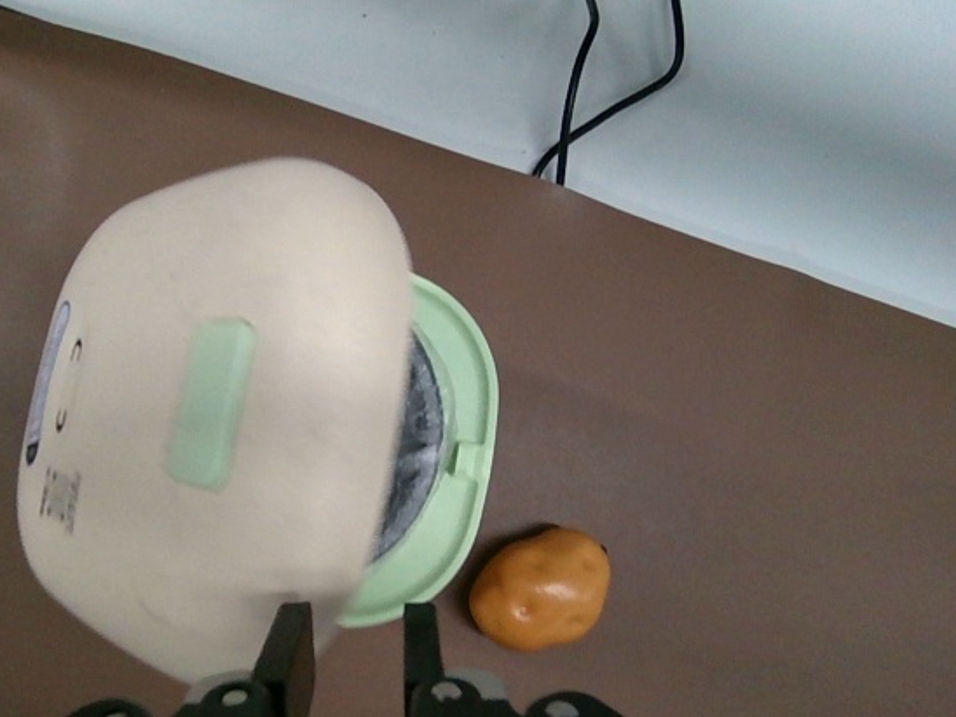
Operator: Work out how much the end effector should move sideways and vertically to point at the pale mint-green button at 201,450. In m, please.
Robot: left: 0.040; up: 0.038
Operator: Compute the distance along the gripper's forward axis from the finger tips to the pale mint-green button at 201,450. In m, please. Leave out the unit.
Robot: 0.012
